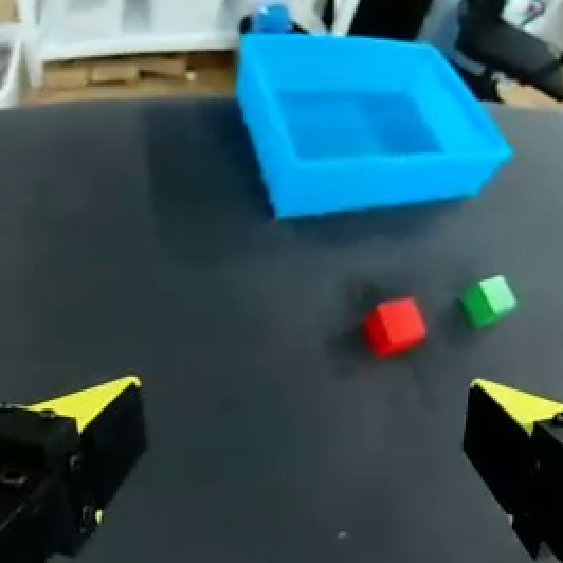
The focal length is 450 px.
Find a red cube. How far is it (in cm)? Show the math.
Location: (396, 329)
Endpoints: (367, 336), (421, 318)
Size in pixels = √((421 − 367)² + (336 − 318)²) = 57 px
Physical size ≈ 4.1 cm
Distance from the camera = focal length × physical size ÷ size in pixels = 450 × 4.1 ÷ 57 = 32.4 cm
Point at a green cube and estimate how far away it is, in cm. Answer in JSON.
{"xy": [489, 297], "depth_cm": 34.0}
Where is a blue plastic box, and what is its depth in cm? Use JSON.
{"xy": [358, 121], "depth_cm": 45.9}
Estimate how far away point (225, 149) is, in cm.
39.5
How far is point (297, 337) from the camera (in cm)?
30.9
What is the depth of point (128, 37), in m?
1.327
